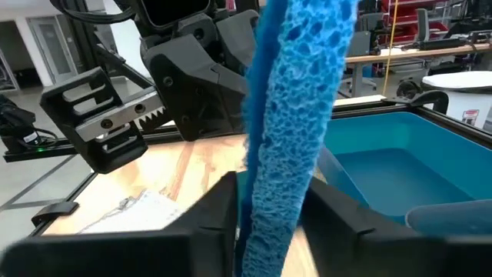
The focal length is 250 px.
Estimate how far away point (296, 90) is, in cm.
6.0
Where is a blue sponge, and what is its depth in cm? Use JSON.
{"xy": [304, 30], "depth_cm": 5.4}
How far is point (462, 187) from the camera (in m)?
0.339
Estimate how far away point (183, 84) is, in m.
0.139
